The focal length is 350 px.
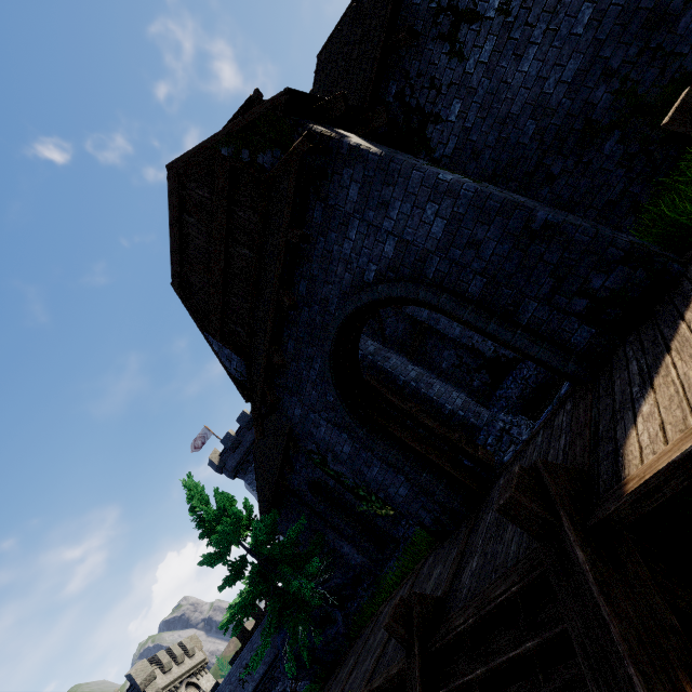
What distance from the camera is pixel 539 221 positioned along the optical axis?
4234 millimetres

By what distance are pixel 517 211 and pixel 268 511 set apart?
1665 centimetres

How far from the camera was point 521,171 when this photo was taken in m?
6.66

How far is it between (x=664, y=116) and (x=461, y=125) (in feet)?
10.4

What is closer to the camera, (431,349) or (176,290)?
(176,290)

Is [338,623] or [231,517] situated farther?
[231,517]

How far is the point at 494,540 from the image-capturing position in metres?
4.35

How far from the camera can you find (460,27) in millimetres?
6375

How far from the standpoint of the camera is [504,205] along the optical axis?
14.4ft

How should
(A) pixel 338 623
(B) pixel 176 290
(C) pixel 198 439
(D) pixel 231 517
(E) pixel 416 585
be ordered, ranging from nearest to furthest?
(E) pixel 416 585
(B) pixel 176 290
(A) pixel 338 623
(D) pixel 231 517
(C) pixel 198 439

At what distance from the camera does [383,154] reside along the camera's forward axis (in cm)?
500

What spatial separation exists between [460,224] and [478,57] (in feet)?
13.4

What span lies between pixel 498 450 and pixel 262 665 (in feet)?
117

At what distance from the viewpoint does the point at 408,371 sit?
33.6 ft

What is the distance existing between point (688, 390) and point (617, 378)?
1.39 metres

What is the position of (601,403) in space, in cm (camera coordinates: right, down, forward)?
(274, 62, 371)

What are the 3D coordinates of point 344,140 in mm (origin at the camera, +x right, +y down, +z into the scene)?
(-25, -3118, 5238)

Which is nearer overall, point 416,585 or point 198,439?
point 416,585

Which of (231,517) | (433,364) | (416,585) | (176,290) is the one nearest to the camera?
(416,585)

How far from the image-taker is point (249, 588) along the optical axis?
12617 mm

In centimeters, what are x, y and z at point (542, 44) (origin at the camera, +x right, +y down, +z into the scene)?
(332, -510, 586)

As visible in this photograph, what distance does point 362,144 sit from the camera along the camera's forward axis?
5.16 m

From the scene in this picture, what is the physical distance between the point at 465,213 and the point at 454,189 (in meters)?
0.34
